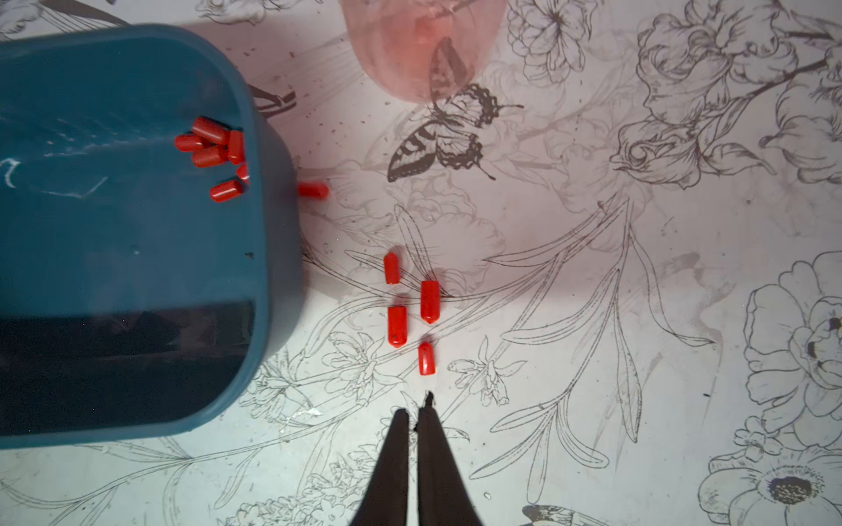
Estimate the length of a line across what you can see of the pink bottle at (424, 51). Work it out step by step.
Physical size ≈ 8.6 cm
Edges: (354, 51), (490, 51)
Size in the image = 490 - 354 = 136 px
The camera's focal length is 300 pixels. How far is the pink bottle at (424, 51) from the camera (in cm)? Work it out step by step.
Distance = focal length × physical size / size in the image = 300 × 8.6 / 136 = 19.0 cm
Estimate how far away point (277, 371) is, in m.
0.188
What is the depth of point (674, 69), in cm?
18.0
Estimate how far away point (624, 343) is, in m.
0.177
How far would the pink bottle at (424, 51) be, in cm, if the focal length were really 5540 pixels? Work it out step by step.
Distance = focal length × physical size / size in the image = 5540 × 8.6 / 136 = 350.3 cm
